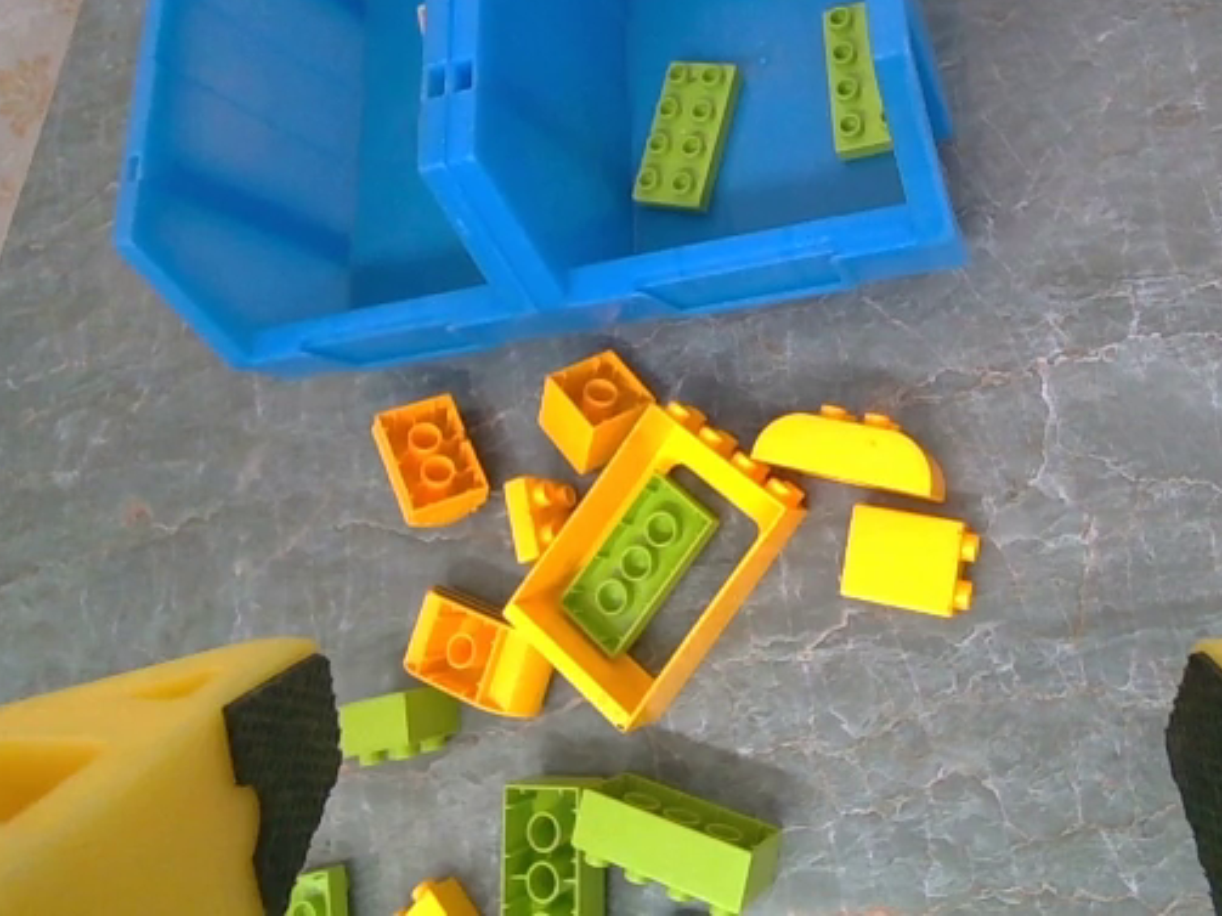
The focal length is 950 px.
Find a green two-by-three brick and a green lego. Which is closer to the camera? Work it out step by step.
Green two-by-three brick: at (547, 878), depth ≈ 33.9 cm
Green lego: at (708, 854), depth ≈ 30.4 cm
Comparison: 30.4 < 33.9
Answer: green lego
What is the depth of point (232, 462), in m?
0.458
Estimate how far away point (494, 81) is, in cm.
32.5
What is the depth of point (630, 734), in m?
0.355
